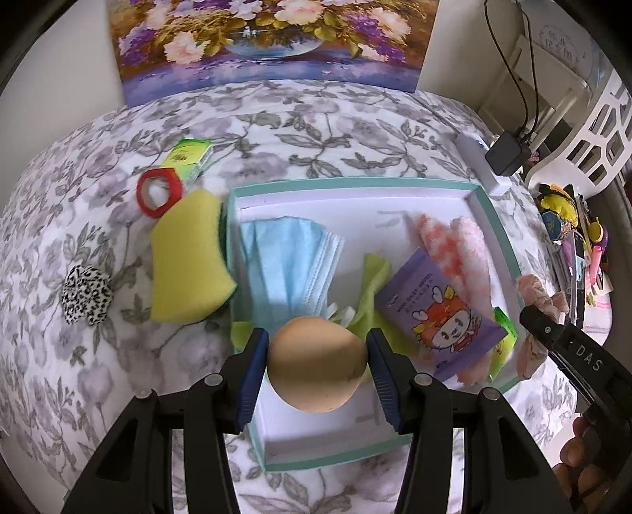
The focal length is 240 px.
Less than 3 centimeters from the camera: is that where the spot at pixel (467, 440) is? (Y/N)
N.

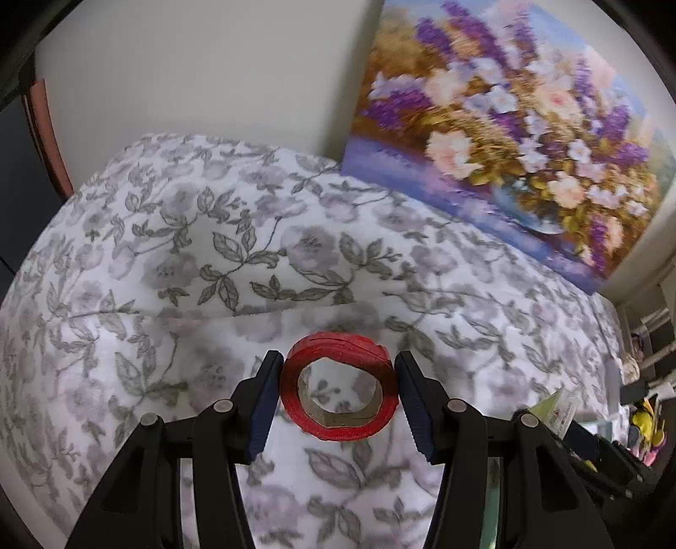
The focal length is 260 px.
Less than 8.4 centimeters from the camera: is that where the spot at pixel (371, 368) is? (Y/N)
N.

